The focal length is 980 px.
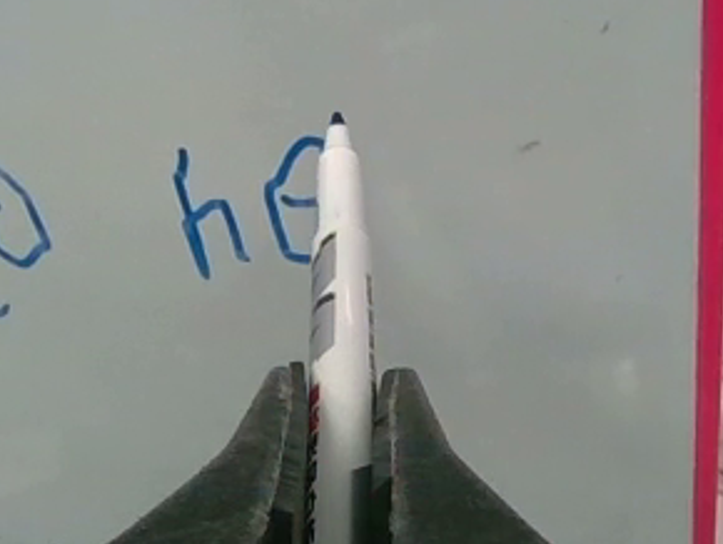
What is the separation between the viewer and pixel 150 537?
0.088m

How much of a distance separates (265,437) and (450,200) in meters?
0.108

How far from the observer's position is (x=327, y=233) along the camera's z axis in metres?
0.160

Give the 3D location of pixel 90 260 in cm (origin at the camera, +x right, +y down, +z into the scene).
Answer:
(-6.5, -0.3, 23.7)

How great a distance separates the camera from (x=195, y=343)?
24.5 centimetres

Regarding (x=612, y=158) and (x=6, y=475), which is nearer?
(x=612, y=158)

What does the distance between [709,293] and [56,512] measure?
0.193 metres

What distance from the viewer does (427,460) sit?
0.106 meters

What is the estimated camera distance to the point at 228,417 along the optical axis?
0.256m

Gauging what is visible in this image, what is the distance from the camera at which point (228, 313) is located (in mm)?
238

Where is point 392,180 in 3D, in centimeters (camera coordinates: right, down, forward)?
(0.7, -2.0, 21.3)

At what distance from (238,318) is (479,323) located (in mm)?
58

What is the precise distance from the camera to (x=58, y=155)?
0.223 meters

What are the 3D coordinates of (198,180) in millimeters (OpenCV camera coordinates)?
(-36, -20, 220)

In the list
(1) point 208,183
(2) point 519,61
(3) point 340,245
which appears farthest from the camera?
(1) point 208,183

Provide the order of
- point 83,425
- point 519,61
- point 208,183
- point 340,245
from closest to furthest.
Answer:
point 340,245, point 519,61, point 208,183, point 83,425

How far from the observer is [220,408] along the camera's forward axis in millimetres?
255

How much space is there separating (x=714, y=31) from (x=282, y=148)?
0.092 meters

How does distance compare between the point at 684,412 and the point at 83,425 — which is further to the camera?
the point at 83,425

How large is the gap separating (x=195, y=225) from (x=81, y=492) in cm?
10.0

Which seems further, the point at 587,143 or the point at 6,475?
the point at 6,475

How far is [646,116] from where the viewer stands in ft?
0.646

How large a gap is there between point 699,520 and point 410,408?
0.516 feet
